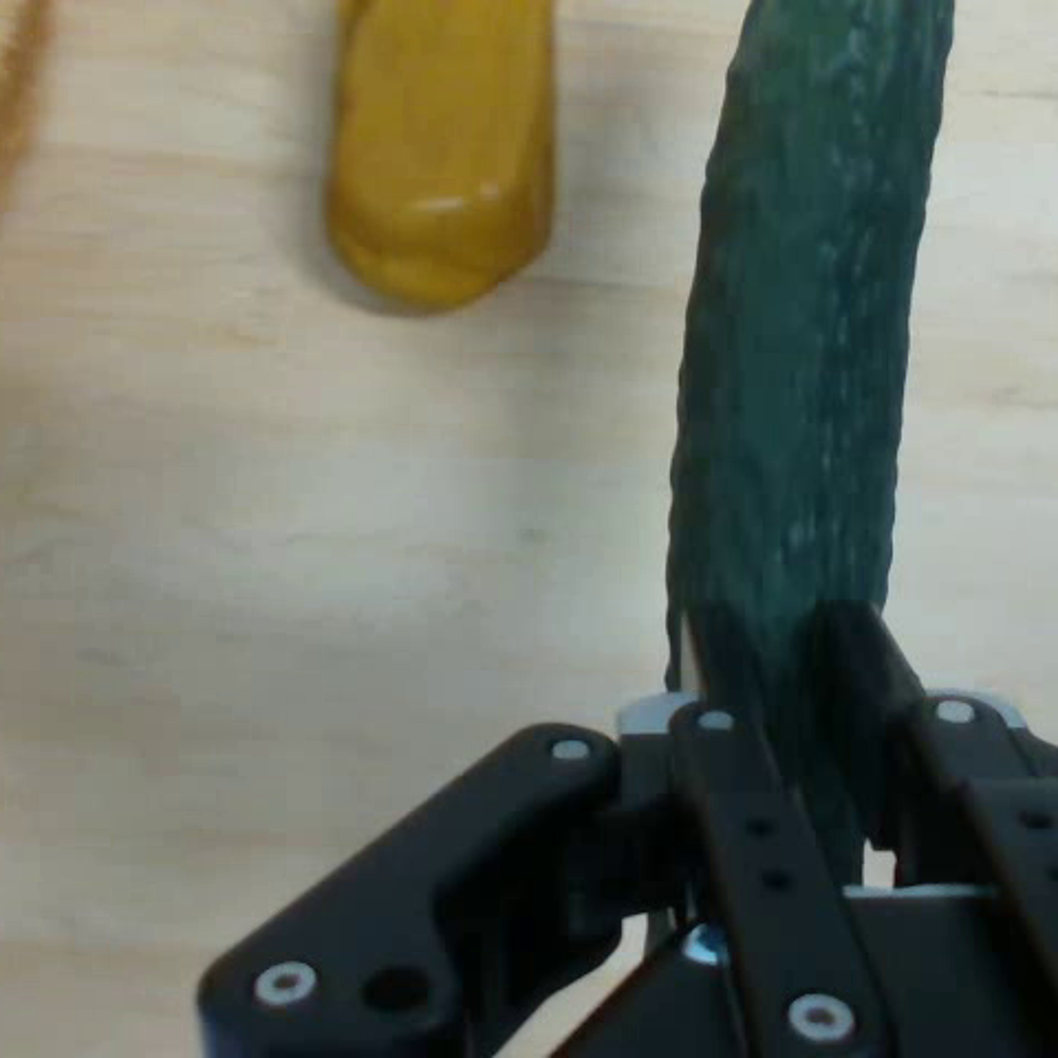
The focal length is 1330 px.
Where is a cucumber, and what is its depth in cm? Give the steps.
Pixel: (829, 120)
Edges: (680, 417), (899, 441)
Apparent span = √((899 − 680)² + (441 − 417)²) = 220 px
Physical span ≈ 3.3 cm
Distance from the camera = focal length × physical span ÷ apparent span = 1330 × 3.3 ÷ 220 = 19.9 cm
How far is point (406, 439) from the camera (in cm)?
33.1
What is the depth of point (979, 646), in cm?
33.3
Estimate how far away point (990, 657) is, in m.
0.332
